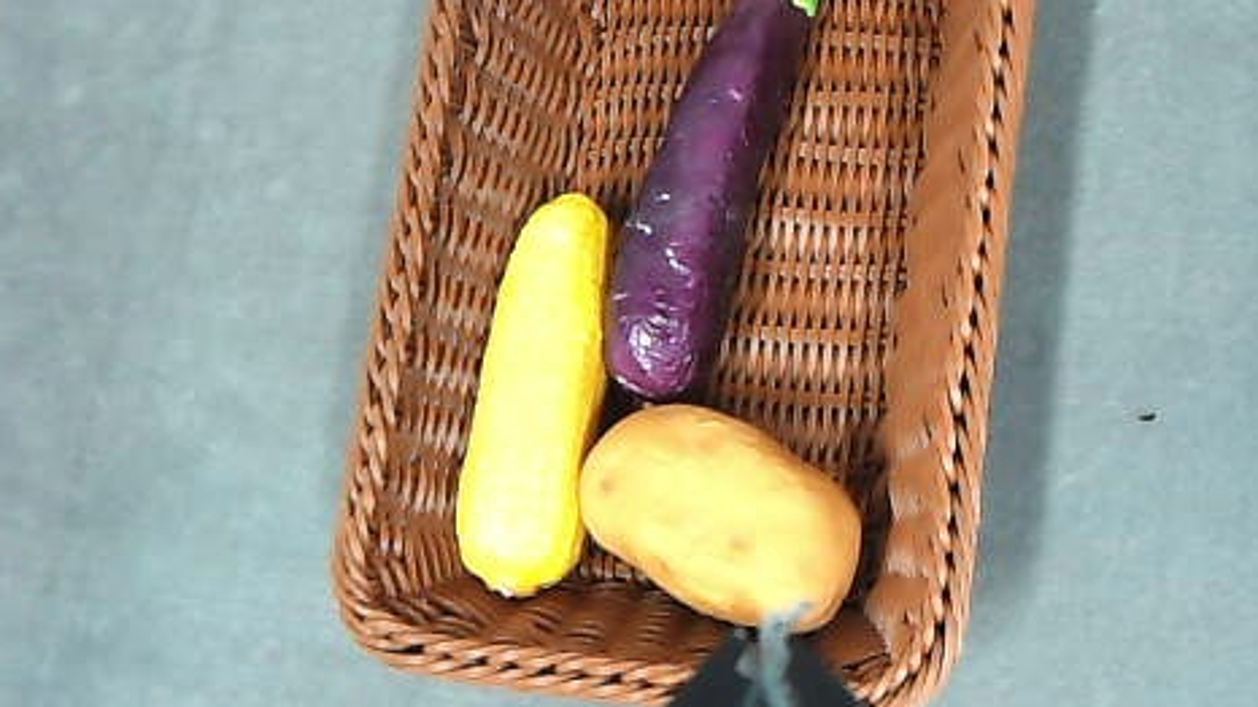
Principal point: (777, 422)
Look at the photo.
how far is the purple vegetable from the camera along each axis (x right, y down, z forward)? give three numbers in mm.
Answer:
(-30, -57, 378)
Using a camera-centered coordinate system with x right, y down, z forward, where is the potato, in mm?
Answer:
(-24, 20, 349)
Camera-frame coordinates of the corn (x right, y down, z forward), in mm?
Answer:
(-73, -16, 381)
